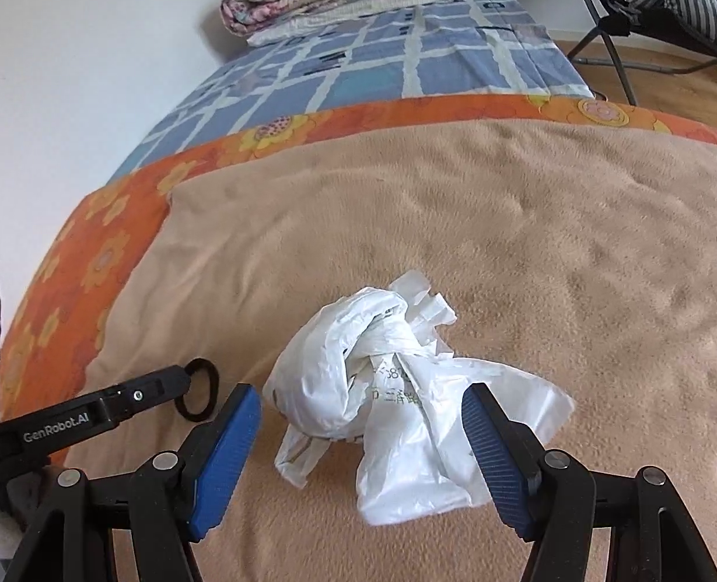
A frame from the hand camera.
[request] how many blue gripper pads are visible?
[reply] Two
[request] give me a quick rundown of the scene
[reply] A tied-up white plastic bag sits on a tan blanket, between the blue-padded jaws of a black gripper. The cloth around the blanket is orange with a floral print, and a blue and white checked sheet lies beyond it. There's a white wall on the left and part of a black-framed piece of furniture on a wood-look floor at top right.
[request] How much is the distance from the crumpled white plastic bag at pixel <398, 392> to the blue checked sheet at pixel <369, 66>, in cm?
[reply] 58.6
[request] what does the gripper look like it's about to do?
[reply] Probably grab the knotted white bag
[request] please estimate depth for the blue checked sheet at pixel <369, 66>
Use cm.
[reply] 53.4
